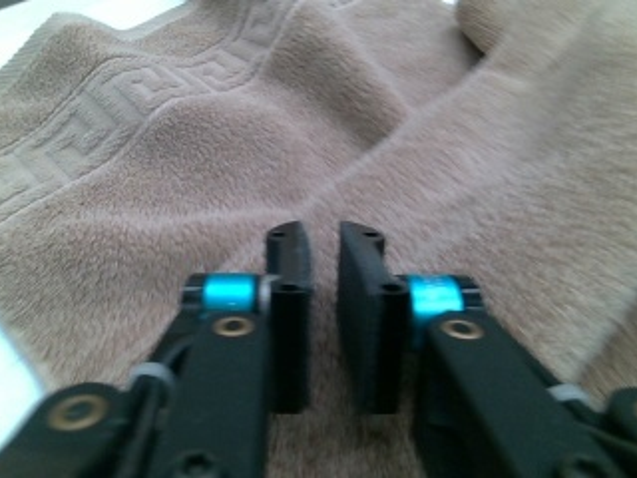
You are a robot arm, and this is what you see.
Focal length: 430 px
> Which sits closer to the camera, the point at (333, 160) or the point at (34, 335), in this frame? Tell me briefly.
Going with the point at (34, 335).
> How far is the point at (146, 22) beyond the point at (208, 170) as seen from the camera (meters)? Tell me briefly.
That's about 0.071 m.
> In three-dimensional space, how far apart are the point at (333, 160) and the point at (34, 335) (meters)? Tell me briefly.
It comes to 0.149 m.
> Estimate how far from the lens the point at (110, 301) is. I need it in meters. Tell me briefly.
About 0.162 m.
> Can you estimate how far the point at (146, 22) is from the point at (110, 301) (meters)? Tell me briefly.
That's roughly 0.203 m.
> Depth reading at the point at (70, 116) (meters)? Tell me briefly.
Roughly 0.213 m from the viewpoint.
